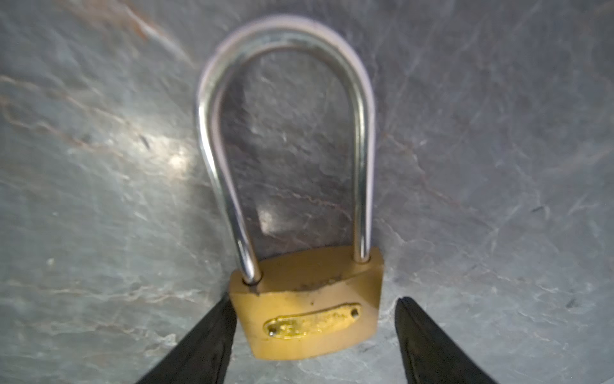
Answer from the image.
Query: Estimate, in the real 3D scene, the distance from point (242, 234) to the steel shackle at (360, 149). I need it in metres. Number only.
Result: 0.047
Query: Estimate, in the real 3D scene, the distance from point (535, 192) to the brass padlock at (309, 300). I need it in metres. Number only.
Result: 0.102
Query: Estimate, in the real 3D scene, the distance from point (290, 156) to point (59, 200). I need it in metres. Number only.
Result: 0.070
Query: Estimate, in the real 3D scene, the distance from point (503, 124) to point (494, 164). I need it in metres. Number only.
Result: 0.014
